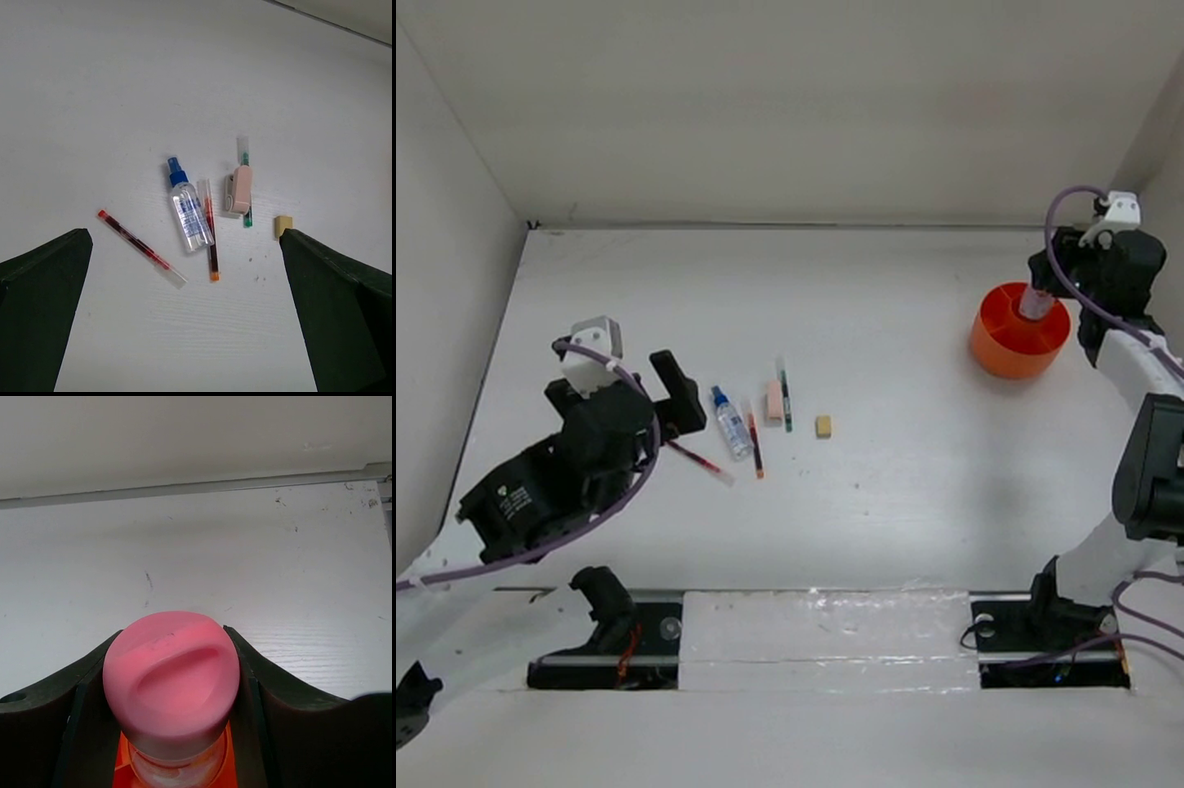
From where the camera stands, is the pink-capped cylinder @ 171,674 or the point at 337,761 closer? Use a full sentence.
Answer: Of the two, the pink-capped cylinder @ 171,674 and the point at 337,761, the one nearest the camera is the point at 337,761.
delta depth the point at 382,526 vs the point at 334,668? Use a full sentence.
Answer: The range offset of the point at 382,526 beyond the point at 334,668 is 4.8 cm.
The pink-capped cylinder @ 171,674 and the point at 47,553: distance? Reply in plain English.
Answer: Straight-line distance, the pink-capped cylinder @ 171,674 to the point at 47,553: 37.0 cm.
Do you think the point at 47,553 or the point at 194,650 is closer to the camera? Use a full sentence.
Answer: Looking at the point at 47,553 and the point at 194,650, the camera sits closer to the point at 194,650.
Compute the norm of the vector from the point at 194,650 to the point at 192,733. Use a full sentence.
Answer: distance from the point at 194,650 to the point at 192,733 is roughly 2.4 cm
